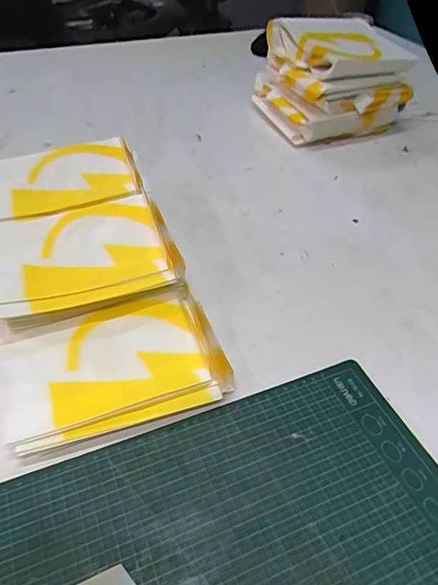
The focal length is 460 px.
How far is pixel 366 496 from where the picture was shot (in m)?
0.360

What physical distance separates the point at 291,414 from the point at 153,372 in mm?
130

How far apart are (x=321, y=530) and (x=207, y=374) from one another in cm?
15.2

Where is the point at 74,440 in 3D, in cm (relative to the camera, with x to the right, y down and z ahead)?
(-12.0, 12.3, 37.8)

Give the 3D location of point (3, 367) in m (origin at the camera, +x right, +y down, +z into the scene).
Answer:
(-0.200, 0.070, 0.422)

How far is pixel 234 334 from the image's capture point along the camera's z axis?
0.476 m

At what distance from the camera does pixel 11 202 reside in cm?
54.4

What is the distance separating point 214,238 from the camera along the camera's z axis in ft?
1.936

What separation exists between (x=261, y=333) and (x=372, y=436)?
0.479 feet

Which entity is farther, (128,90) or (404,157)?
(128,90)

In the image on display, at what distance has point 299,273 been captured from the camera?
0.553 m

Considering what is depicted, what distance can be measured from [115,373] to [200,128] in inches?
23.15

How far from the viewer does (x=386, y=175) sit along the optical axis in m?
0.751

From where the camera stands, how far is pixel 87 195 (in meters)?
0.532

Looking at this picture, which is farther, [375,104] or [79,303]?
[375,104]

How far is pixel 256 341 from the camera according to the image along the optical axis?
1.547ft

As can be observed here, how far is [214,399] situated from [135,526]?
0.120 m

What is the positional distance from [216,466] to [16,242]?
30.6cm

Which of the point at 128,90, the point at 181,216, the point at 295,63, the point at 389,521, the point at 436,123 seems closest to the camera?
the point at 389,521

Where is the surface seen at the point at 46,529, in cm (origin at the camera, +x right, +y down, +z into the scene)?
(-12.7, 17.4, 33.4)

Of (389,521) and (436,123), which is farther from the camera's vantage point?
(436,123)

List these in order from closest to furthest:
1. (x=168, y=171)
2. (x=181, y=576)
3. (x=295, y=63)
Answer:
(x=181, y=576), (x=168, y=171), (x=295, y=63)

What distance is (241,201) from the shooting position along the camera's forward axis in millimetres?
664
